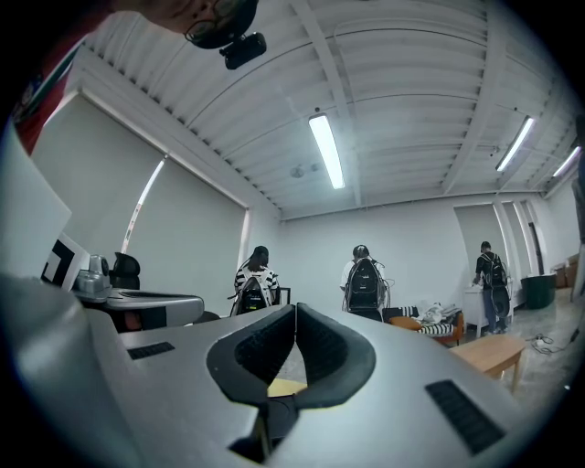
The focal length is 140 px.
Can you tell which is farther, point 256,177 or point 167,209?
point 256,177

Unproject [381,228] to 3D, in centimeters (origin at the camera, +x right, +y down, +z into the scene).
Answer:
(191.2, -11.8, 276.6)

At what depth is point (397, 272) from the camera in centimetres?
236.1

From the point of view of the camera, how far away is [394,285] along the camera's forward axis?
2307mm

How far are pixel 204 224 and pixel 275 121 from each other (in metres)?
1.990

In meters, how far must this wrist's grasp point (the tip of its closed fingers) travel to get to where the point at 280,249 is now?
3.627

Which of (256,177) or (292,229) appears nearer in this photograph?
(256,177)

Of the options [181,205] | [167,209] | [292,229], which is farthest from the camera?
[292,229]

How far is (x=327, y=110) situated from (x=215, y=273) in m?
3.098

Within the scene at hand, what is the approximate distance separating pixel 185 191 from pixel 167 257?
1068 mm

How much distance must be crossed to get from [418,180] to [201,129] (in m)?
4.146

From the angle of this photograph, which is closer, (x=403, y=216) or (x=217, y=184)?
(x=217, y=184)

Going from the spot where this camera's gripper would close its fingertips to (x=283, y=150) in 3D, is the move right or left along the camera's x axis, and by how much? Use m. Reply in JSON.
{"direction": "left", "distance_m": 0.176}

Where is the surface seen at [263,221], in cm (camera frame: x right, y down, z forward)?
(-75.4, -30.4, 327.0)

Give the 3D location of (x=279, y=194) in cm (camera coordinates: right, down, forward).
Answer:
(-37.5, -95.4, 320.3)

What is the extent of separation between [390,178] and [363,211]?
964 mm

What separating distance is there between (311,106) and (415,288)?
3.507 metres

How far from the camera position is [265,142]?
6.258 ft

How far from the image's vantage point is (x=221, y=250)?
2.434 metres

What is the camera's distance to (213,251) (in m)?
2.288

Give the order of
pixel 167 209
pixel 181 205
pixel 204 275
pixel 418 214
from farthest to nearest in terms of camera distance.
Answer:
pixel 418 214, pixel 204 275, pixel 181 205, pixel 167 209

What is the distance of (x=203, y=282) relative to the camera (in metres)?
2.046

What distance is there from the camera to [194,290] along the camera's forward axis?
1890 millimetres

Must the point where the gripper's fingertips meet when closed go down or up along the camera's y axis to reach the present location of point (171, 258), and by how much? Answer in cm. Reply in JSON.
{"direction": "down", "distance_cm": 30.3}

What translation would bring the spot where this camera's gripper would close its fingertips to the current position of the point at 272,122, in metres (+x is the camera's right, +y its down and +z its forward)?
(-0.299, -1.606, 1.485)

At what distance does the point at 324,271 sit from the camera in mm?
3020

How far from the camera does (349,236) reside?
3028 mm
